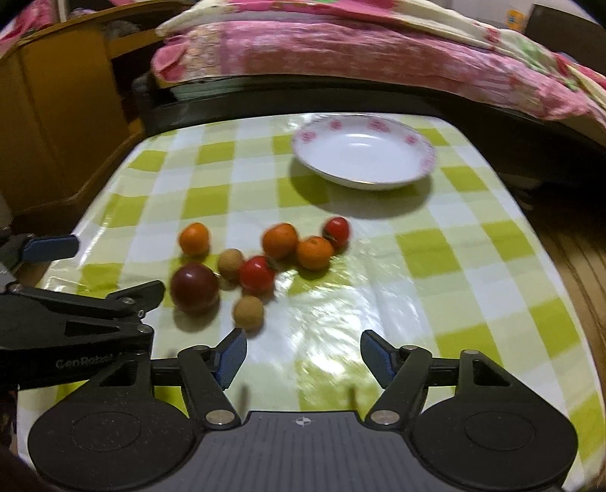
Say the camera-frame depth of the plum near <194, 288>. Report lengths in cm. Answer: ~19.7 cm
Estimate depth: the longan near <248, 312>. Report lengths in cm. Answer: ~20.0 cm
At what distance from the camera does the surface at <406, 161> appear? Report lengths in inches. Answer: ~12.9 in
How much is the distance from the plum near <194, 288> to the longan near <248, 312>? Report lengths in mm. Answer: ~45 mm
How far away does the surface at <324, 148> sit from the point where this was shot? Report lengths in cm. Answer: ~35.1 cm
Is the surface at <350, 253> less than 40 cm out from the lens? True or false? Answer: true
